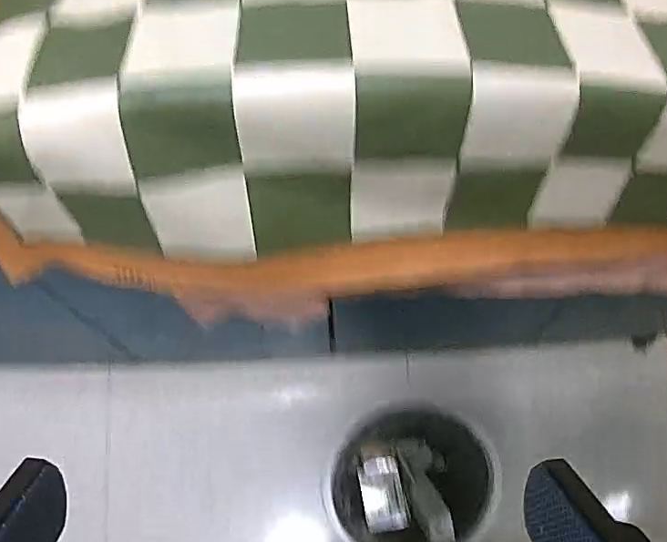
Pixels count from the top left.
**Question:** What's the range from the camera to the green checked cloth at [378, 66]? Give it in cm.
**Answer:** The camera is 33.5 cm from the green checked cloth at [378, 66].

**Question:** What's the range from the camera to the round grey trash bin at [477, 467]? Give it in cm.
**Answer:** The camera is 77.8 cm from the round grey trash bin at [477, 467].

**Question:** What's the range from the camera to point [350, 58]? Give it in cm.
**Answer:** The camera is 33.7 cm from point [350, 58].

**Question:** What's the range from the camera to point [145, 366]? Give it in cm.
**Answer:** The camera is 107.0 cm from point [145, 366].

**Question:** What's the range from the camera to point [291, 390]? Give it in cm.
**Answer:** The camera is 105.3 cm from point [291, 390].

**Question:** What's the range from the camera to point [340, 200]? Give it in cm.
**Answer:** The camera is 41.5 cm from point [340, 200].

